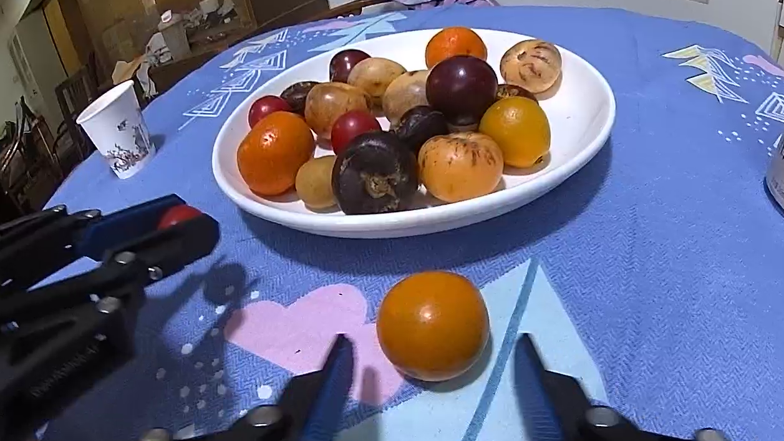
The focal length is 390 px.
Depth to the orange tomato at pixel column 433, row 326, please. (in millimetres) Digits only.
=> 117
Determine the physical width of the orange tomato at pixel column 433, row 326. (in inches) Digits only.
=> 1.5
